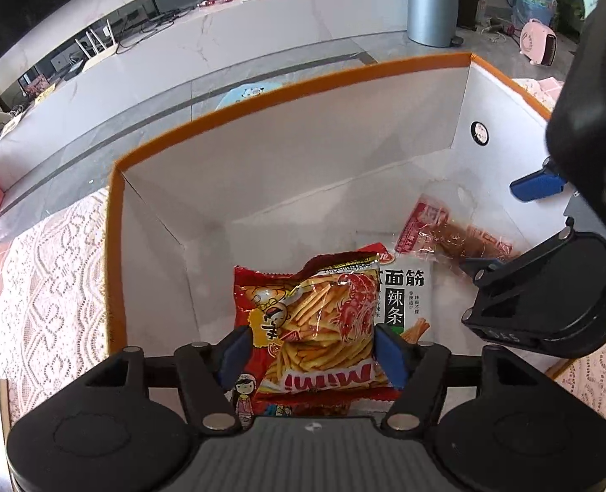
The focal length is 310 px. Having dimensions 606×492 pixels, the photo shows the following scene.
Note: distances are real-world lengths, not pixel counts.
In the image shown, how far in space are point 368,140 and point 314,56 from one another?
1.188 metres

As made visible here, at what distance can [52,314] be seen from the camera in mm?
275

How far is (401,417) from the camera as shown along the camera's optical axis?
59 mm

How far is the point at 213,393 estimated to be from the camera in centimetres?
7.0

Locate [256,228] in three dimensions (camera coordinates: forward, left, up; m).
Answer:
(0.266, 0.040, 0.015)

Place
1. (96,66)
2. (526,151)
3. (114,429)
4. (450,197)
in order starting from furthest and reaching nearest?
(96,66) > (450,197) > (526,151) > (114,429)

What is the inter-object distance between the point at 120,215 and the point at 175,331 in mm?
83

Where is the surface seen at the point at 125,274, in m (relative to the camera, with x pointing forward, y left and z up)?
(0.158, 0.101, -0.015)

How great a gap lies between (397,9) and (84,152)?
1.616 meters

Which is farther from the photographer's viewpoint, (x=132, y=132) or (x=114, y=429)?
(x=132, y=132)

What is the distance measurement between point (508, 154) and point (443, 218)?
3.11 inches

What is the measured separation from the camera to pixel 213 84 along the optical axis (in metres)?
1.197

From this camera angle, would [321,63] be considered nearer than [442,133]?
No

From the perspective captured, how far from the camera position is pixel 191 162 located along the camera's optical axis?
0.687 ft

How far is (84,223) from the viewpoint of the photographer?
328 millimetres

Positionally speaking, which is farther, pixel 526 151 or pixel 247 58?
pixel 247 58

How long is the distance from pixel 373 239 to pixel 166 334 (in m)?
0.168

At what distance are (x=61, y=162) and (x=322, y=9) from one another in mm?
1437

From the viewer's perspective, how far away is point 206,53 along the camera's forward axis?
116.5 centimetres

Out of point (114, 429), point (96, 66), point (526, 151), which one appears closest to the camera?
point (114, 429)

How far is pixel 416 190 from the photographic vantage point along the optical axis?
26.4cm

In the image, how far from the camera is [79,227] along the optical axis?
0.327 m

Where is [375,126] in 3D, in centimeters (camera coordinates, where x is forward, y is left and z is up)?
(24.0, -5.9, 9.9)
